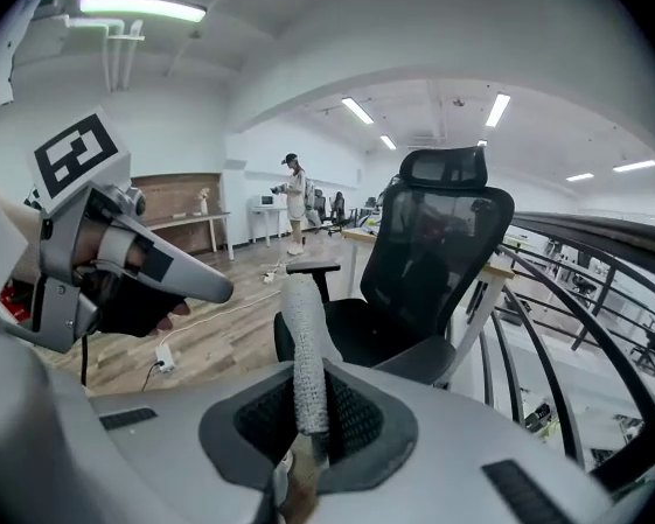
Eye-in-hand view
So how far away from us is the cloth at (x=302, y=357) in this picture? 3.2 in
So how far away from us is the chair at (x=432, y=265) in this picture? 21.6 in
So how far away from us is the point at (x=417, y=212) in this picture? 24.8 in
